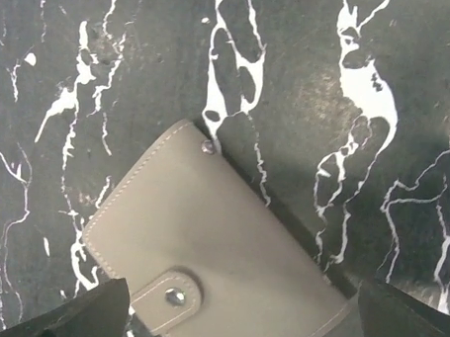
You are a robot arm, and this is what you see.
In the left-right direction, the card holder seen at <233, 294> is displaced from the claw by 0.4 cm to the left.
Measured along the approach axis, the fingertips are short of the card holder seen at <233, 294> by 1.5 cm.
